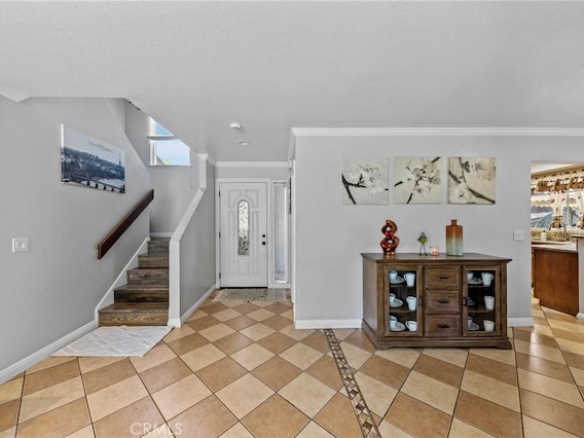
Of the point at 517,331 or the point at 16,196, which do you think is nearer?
the point at 16,196

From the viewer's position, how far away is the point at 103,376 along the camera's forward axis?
197cm

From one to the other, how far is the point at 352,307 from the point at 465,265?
1234 mm

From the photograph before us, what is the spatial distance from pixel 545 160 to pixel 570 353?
83.2 inches

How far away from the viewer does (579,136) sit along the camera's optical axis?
3031 mm

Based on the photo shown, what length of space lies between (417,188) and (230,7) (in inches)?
102

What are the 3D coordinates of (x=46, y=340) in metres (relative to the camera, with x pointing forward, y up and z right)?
(2.23, -1.13, -2.28)

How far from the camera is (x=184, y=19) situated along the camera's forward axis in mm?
1225

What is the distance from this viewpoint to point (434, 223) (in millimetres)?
2963

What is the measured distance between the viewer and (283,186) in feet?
14.8

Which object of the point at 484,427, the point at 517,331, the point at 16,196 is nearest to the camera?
the point at 484,427

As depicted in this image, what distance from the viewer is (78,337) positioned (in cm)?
257

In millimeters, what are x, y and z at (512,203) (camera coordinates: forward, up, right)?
(3000, 187, 2597)

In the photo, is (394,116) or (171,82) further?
(394,116)

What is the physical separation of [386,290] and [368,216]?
875 millimetres

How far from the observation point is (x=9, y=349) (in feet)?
6.32

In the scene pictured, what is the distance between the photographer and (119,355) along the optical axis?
2271mm

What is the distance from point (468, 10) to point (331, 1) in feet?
2.21

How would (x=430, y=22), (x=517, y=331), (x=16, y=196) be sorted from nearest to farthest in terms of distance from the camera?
(x=430, y=22)
(x=16, y=196)
(x=517, y=331)

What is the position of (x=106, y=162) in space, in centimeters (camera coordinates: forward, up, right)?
(298, 69, -229)

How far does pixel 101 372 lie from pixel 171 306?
94cm

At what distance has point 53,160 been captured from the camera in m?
2.31

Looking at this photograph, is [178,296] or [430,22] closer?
[430,22]
